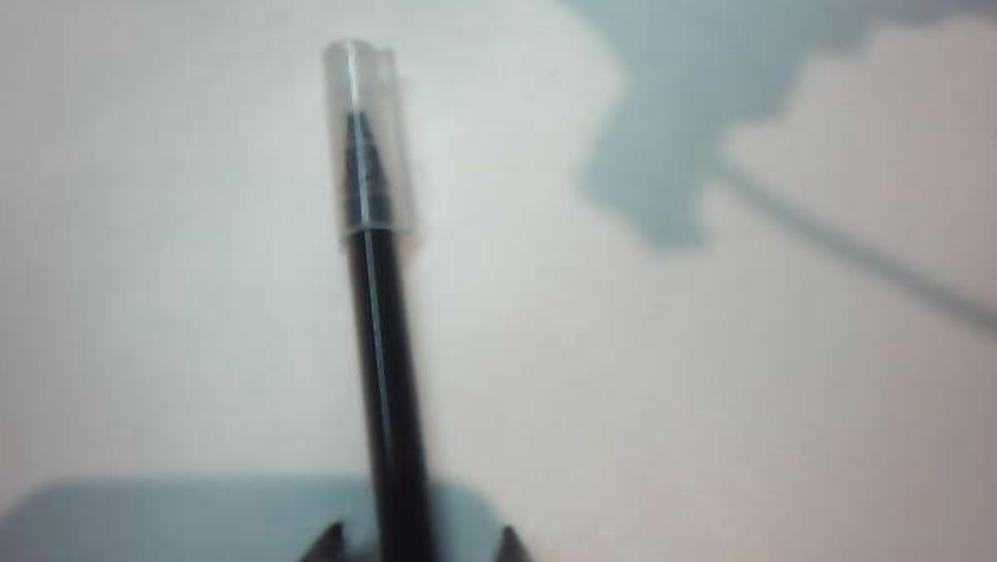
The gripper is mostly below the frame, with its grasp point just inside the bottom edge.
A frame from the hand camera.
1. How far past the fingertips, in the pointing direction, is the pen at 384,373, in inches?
0.9 inches
